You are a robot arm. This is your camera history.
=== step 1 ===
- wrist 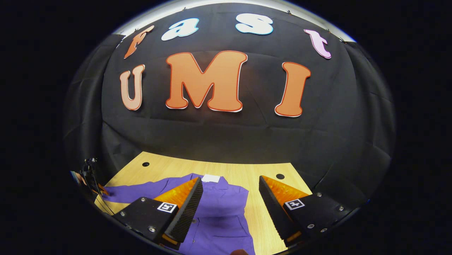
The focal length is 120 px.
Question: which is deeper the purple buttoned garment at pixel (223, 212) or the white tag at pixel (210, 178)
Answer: the white tag

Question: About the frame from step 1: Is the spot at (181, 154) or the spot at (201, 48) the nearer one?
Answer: the spot at (201, 48)

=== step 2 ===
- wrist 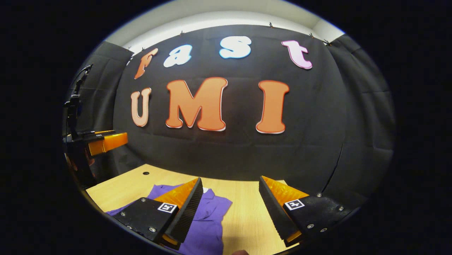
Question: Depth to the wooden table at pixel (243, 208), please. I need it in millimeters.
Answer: about 397 millimeters

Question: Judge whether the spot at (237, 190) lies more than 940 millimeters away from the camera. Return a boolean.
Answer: false

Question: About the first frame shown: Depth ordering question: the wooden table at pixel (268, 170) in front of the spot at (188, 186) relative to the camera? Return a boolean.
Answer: false

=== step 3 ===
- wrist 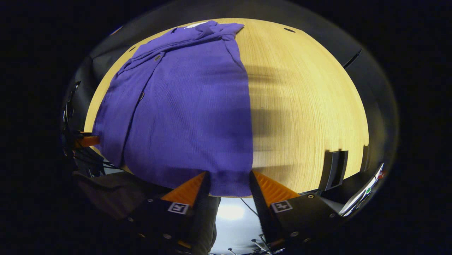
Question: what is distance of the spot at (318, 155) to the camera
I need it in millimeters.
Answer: about 128 millimeters

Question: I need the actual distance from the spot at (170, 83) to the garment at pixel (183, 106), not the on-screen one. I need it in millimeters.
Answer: about 59 millimeters

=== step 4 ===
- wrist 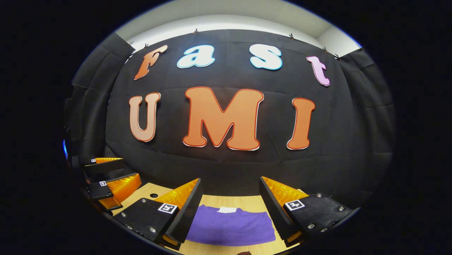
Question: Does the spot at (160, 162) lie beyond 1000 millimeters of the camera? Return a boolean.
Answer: false

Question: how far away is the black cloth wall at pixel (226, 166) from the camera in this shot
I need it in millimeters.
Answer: about 529 millimeters

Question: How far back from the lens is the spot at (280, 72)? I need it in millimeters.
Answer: about 448 millimeters

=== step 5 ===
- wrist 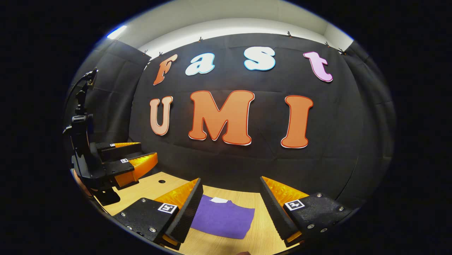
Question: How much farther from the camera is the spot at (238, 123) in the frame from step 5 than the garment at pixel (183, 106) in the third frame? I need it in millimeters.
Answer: 404 millimeters

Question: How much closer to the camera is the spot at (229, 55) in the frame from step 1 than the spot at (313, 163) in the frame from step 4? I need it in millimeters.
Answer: 184 millimeters

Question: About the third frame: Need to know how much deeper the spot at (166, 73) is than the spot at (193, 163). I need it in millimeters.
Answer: about 23 millimeters

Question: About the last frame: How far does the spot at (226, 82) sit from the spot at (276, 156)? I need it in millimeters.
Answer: about 507 millimeters

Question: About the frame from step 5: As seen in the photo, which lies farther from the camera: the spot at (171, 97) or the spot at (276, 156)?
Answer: the spot at (171, 97)

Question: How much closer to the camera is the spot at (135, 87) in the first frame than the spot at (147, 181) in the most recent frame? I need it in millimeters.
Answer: 153 millimeters

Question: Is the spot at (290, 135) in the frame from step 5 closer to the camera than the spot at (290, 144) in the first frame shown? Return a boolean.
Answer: true

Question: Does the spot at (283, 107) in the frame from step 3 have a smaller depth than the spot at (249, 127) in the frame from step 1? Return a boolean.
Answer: true

